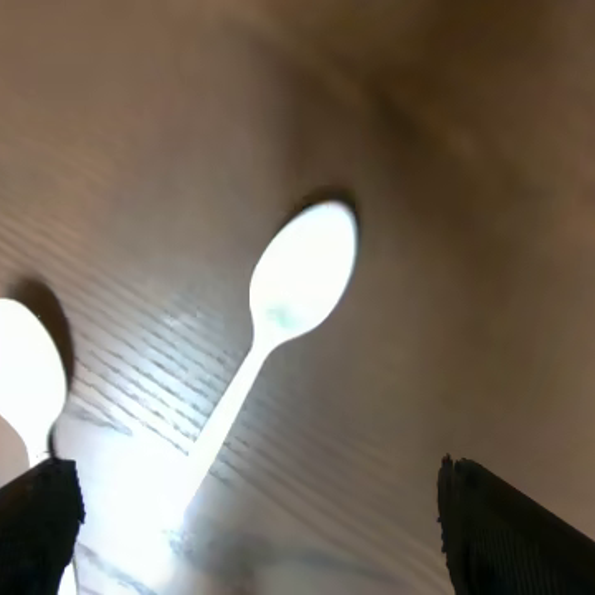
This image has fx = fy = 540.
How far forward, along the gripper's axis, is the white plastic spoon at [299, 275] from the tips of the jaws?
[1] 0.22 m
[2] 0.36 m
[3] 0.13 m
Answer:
3
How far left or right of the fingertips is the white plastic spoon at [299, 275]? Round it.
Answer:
right by 0.02 m
